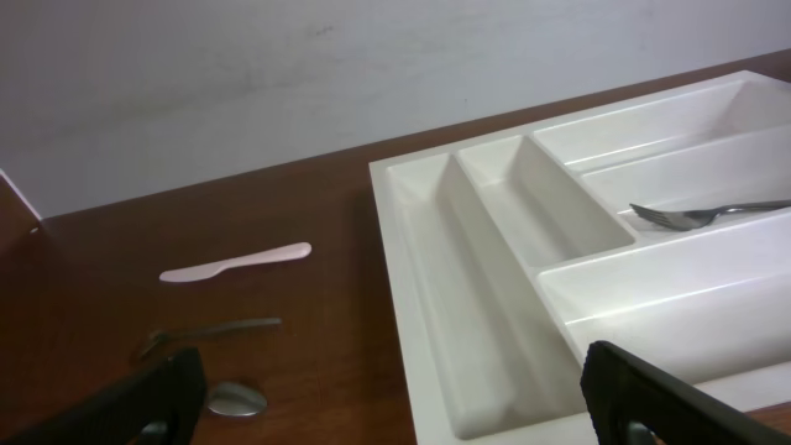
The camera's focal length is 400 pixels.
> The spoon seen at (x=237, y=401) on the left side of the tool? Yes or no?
Yes.
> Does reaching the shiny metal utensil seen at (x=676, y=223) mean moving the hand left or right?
Right.
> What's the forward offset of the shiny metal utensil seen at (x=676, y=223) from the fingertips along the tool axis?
Roughly 9.2in.
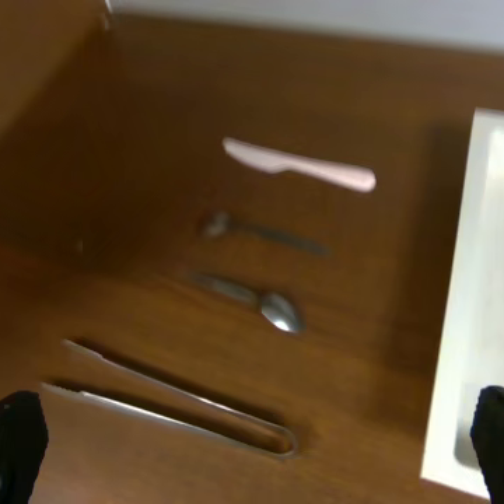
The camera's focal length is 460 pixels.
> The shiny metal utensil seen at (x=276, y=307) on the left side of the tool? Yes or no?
No.
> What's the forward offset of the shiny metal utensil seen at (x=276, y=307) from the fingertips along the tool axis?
Roughly 10.6in.
